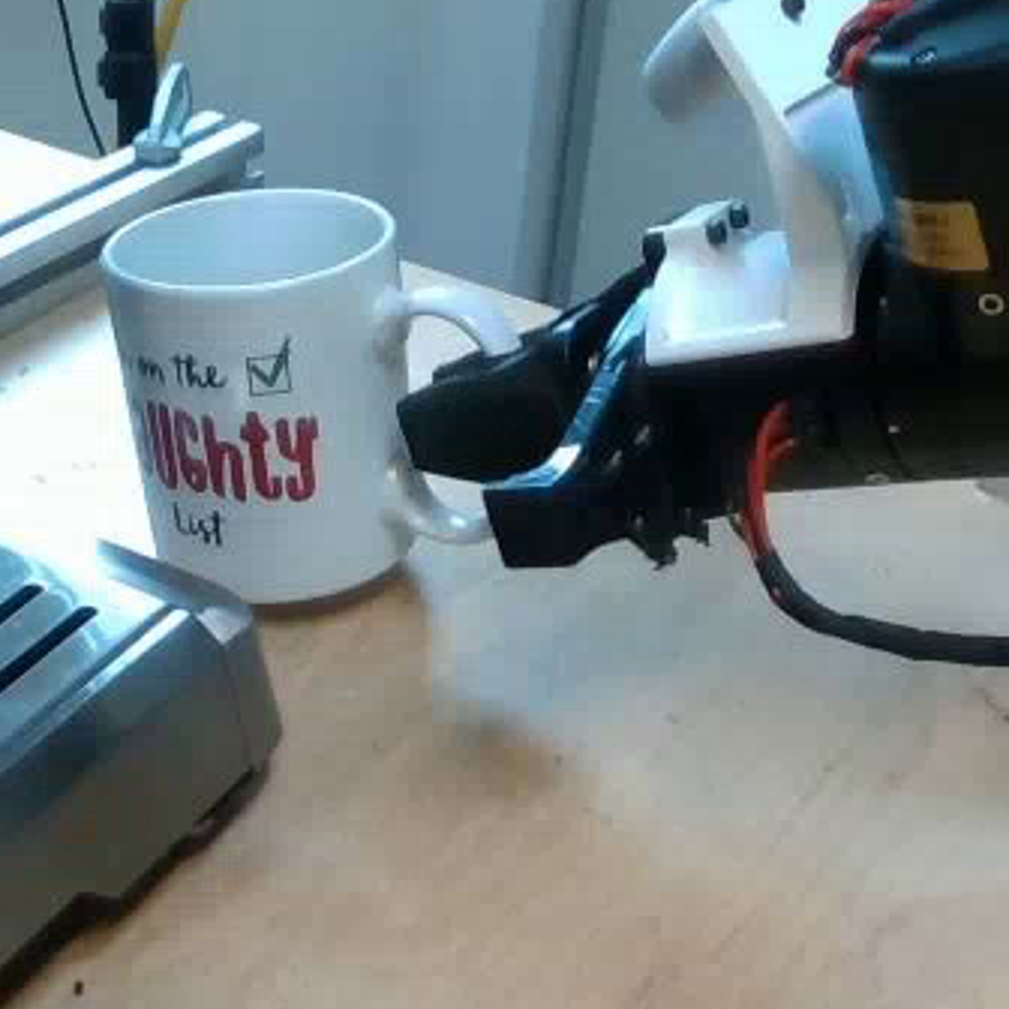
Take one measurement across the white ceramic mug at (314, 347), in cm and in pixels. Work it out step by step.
Real span ≈ 11.7 cm
Endpoints: (285, 191), (360, 589)
Apparent span = √((360 - 285)² + (589 - 191)²) = 405 px
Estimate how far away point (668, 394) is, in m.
0.415
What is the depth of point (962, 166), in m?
0.331
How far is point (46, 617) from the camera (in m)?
0.422
